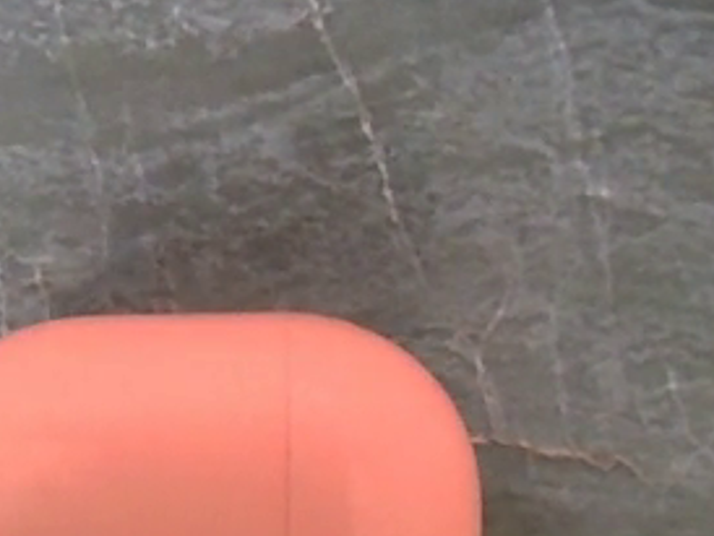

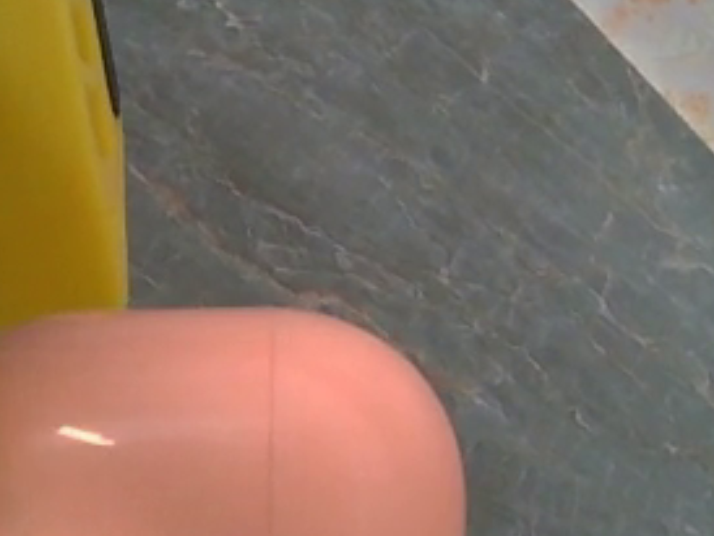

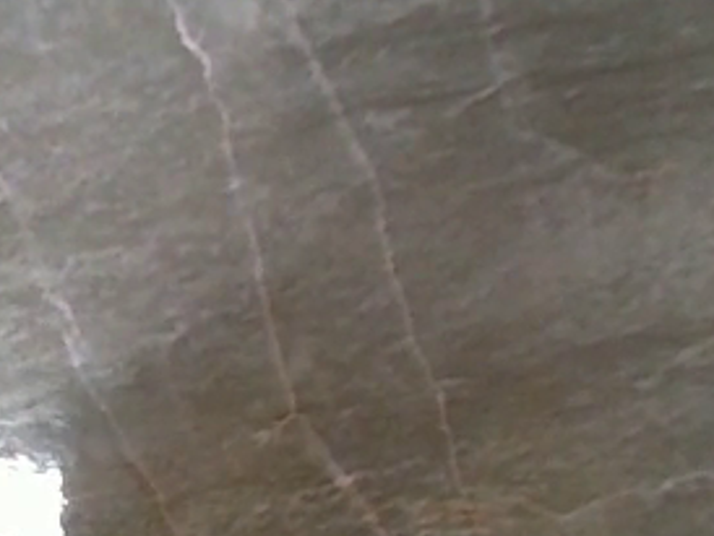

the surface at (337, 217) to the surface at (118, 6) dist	0.022 metres
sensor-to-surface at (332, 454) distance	0.080 metres
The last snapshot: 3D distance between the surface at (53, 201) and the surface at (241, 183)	0.015 metres
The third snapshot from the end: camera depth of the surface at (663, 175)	0.092 metres
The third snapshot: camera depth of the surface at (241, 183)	0.077 metres
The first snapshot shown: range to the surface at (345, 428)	0.071 metres
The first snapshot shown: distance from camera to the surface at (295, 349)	0.074 metres
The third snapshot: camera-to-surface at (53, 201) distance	0.079 metres
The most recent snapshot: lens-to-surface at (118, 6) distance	0.075 metres
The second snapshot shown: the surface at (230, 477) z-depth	0.069 metres
